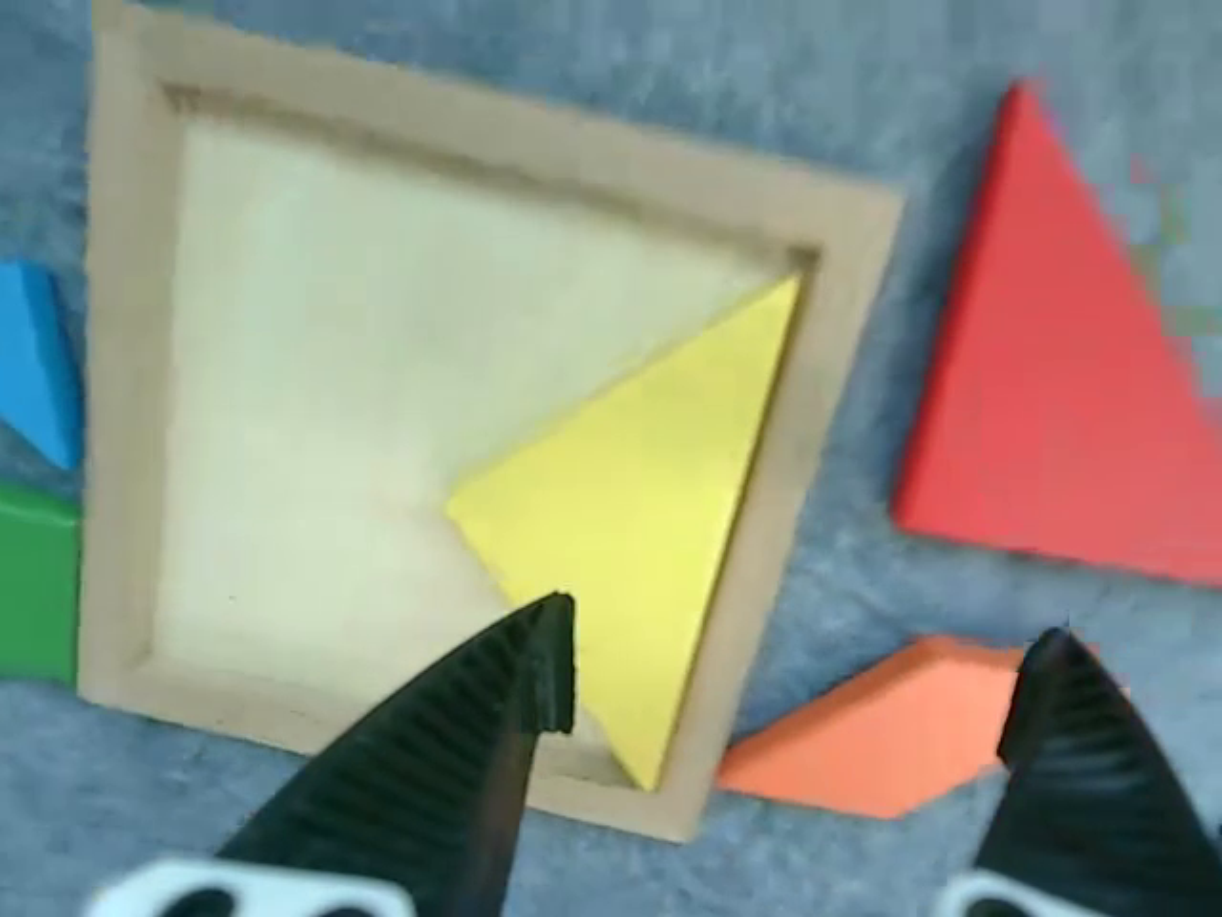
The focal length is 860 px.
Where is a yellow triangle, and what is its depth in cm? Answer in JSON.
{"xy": [613, 511], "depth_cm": 14.5}
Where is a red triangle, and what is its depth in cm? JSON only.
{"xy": [1066, 440], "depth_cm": 13.6}
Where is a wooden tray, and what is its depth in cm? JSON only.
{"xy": [329, 230], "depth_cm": 13.9}
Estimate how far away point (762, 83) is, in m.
0.13
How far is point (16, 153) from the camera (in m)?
0.14
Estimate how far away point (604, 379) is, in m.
0.14
